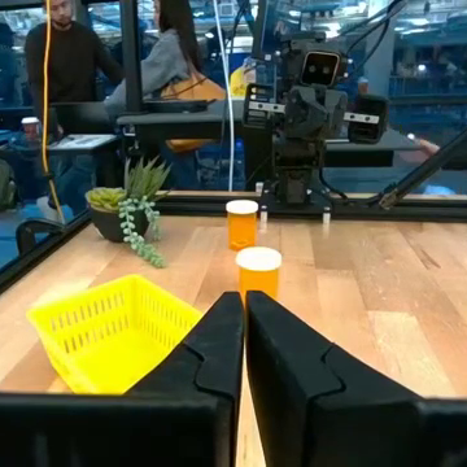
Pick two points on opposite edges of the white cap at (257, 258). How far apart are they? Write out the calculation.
Real span ≈ 4.6 cm
Opposite edges: (236, 258), (282, 258)
Apparent span = 282 - 236 = 46 px
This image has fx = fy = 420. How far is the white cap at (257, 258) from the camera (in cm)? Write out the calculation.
Distance from the camera = focal length · real span / apparent span = 420 · 4.6 / 46 = 42.0 cm
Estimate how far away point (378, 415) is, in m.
0.041
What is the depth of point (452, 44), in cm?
279.2
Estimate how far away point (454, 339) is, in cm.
39.6
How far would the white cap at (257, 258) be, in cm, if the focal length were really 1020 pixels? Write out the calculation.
Distance from the camera = focal length · real span / apparent span = 1020 · 4.6 / 46 = 102.0 cm
